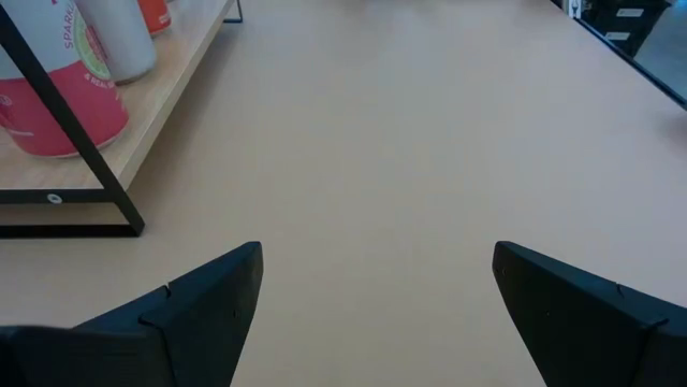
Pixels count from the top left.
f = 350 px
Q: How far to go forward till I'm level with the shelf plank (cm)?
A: 14.3
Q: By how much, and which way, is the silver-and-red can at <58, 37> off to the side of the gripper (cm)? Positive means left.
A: +18.8
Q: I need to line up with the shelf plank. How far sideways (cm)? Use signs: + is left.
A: +24.0
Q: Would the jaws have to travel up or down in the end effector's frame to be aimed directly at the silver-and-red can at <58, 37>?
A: up
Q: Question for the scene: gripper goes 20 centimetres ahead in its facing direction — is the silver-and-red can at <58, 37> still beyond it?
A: no
